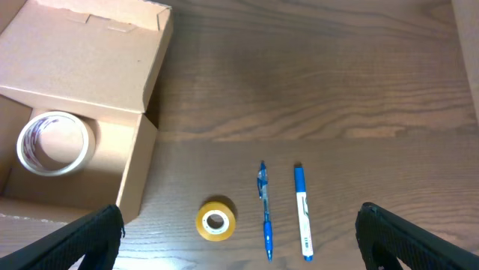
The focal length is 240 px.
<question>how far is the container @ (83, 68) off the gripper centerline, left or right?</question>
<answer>18.9 cm left.</answer>
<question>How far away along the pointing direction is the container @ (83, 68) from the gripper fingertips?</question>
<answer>Roughly 22.6 cm.</answer>
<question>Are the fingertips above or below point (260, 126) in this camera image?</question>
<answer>Below.</answer>
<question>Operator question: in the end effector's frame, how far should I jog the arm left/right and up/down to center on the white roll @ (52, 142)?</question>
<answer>27.3 cm left, 8.8 cm down.</answer>
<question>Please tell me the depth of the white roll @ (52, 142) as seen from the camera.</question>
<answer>Roughly 35.3 cm.</answer>
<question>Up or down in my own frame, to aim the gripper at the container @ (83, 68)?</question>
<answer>Up.</answer>
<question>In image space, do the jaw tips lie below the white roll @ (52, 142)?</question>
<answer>Yes.</answer>
